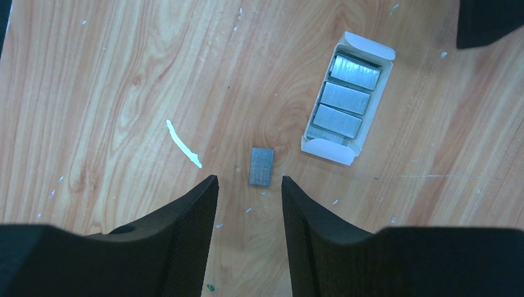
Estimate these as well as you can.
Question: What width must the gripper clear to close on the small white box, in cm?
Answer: 3.2

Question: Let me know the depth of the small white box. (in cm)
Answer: 14.1

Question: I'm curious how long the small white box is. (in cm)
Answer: 6.5

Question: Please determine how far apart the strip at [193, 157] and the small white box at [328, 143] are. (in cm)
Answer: 7.9

